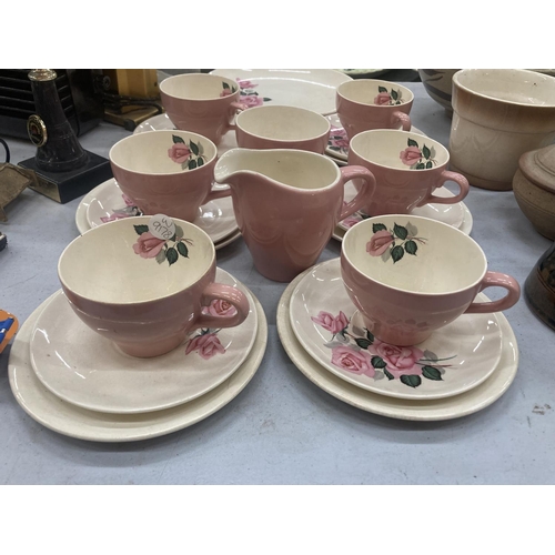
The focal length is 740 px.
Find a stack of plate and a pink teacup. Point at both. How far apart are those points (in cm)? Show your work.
Stack of plate: at (124, 382), depth ~ 44.7 cm
Pink teacup: at (147, 282), depth ~ 51.5 cm
Gap in the image plane ~ 6.0 cm
Depth gap = 51.5 - 44.7 = 6.8 cm
Straight-line distance = sqrt(gap in the image plane**2 + depth gap**2) = sqrt(6.0**2 + 6.8**2) = 9.1 cm
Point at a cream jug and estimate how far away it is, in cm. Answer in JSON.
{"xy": [289, 204], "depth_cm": 49.9}
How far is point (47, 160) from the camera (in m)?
0.63
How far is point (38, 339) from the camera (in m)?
0.47
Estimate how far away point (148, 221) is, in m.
0.50
